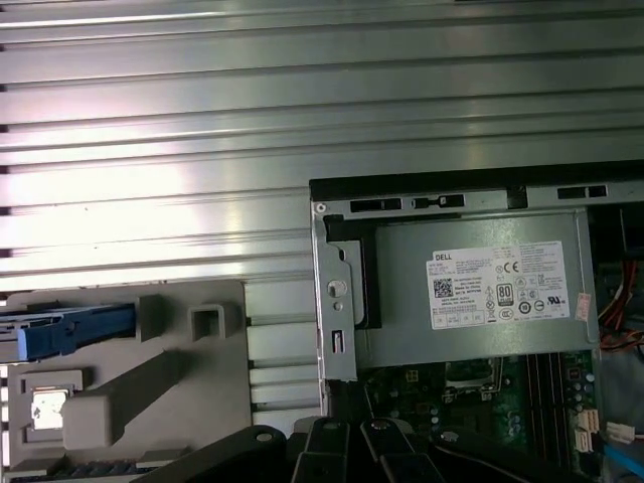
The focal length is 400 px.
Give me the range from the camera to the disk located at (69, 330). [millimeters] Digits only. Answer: 241
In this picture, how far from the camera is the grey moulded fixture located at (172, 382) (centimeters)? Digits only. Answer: 34.7
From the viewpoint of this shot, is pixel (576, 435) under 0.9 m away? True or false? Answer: true
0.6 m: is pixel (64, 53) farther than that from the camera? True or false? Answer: false
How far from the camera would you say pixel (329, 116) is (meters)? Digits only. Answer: 0.382
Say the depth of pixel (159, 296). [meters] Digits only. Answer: 0.362
